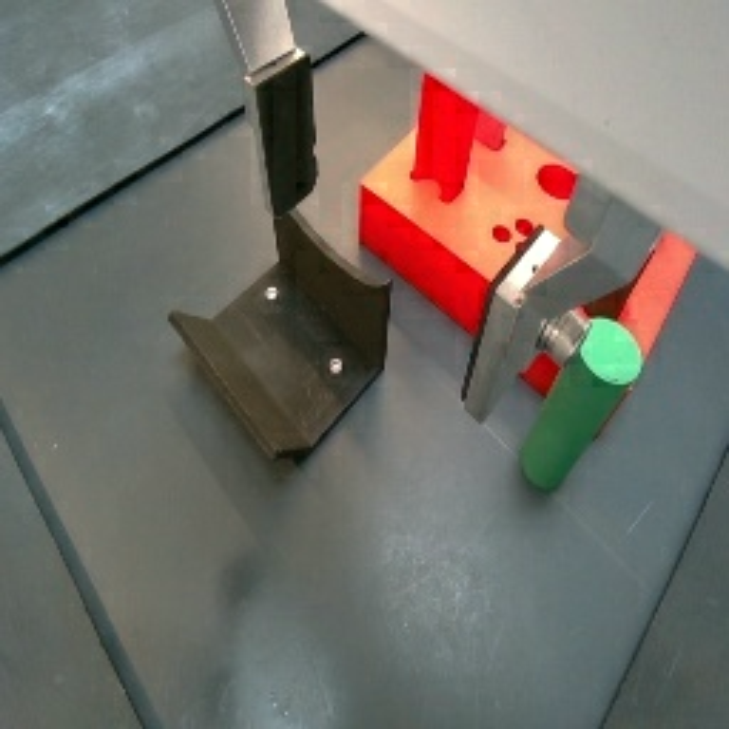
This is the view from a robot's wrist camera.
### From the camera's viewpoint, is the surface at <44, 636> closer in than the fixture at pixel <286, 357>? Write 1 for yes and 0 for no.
1

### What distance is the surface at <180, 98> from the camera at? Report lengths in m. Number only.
0.451

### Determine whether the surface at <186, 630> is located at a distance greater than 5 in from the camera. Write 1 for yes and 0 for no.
1

